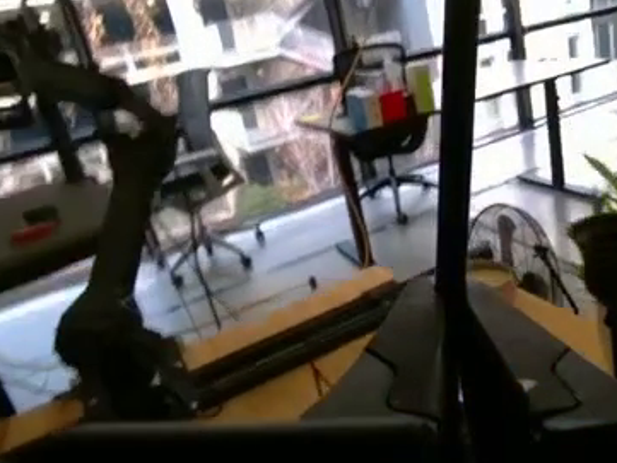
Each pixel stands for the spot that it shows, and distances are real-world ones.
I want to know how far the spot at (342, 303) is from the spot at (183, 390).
Around 262 millimeters, point to point.
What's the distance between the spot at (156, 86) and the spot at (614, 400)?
Somewhere around 4001 millimeters.
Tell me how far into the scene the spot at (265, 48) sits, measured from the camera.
3946 millimeters, roughly.
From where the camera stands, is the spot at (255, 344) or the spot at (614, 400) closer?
The spot at (614, 400) is closer to the camera.
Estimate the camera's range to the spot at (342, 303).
The camera is 859 millimeters from the spot at (342, 303).
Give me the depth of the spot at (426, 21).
4145 millimeters from the camera.
